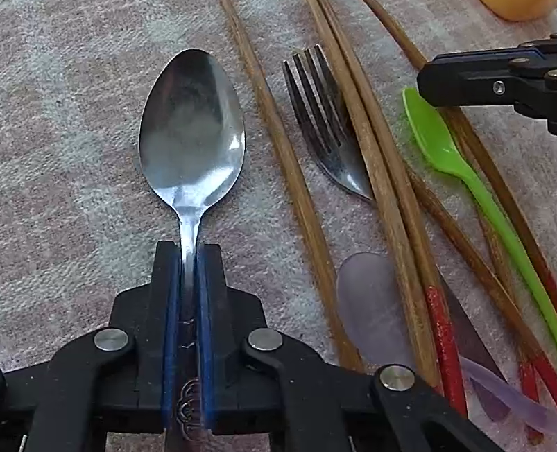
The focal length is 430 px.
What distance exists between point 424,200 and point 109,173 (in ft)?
0.394

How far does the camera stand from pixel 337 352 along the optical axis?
0.141 metres

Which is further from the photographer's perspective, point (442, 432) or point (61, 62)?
point (61, 62)

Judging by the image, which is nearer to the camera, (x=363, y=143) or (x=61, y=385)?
(x=61, y=385)

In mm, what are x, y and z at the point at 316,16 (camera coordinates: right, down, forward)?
(20, -90, 172)

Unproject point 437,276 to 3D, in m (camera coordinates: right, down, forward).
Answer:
(0.058, 0.020, 0.148)

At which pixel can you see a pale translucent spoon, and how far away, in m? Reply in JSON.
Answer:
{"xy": [374, 306], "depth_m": 0.150}

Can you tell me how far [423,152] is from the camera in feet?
0.562

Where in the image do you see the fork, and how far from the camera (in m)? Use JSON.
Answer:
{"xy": [322, 119], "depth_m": 0.156}

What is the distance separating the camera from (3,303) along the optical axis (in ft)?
0.352

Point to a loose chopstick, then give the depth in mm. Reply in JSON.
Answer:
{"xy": [286, 158], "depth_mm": 149}

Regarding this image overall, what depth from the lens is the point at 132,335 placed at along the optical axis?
0.079 meters

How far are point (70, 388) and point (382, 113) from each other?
0.471 feet

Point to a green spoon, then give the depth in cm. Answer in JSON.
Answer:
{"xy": [482, 195], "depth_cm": 17.2}

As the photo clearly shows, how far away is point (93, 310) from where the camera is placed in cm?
11.7

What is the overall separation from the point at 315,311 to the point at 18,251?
97 mm

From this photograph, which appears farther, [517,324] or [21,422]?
[517,324]

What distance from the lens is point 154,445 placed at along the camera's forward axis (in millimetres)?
114

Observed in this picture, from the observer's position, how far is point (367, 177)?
0.521 feet

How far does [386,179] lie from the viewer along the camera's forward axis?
0.152 meters

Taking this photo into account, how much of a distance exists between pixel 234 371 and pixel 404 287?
0.087 metres
